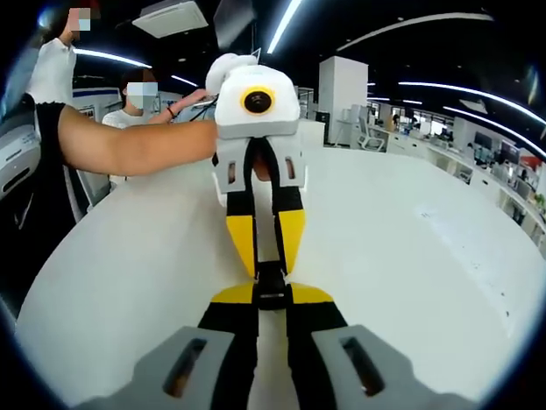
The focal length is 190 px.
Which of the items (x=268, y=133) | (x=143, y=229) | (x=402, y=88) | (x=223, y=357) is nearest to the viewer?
(x=223, y=357)

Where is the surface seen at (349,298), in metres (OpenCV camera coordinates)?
(0.061, 0.074, 0.123)

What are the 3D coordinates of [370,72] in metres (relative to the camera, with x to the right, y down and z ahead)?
(2.780, -3.779, 3.652)

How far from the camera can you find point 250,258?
5.27 inches

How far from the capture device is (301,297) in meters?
0.088

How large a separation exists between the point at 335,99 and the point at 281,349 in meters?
4.832

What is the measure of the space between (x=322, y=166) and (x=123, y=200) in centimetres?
43.7

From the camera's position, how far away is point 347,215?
23.0cm

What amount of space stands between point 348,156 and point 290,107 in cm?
45.9

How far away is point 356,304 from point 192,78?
5.846 m

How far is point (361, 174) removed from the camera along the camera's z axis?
38.3 centimetres

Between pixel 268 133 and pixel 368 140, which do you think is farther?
pixel 368 140

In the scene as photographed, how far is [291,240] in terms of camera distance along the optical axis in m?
0.139

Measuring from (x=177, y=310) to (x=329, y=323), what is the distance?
0.112 m

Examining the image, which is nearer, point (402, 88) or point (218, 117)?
point (218, 117)

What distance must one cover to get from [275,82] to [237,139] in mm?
64

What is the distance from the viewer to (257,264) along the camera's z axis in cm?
14.0

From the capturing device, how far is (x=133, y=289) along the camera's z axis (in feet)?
0.380

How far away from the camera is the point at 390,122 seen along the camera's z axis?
2.601 m

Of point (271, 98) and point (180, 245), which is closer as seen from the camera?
point (271, 98)

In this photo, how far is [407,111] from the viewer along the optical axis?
11.741 feet

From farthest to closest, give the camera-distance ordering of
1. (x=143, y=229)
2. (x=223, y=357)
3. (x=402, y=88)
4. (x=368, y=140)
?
(x=402, y=88) > (x=368, y=140) > (x=143, y=229) > (x=223, y=357)

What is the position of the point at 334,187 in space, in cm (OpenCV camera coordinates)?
(10.8, -3.0, 31.0)
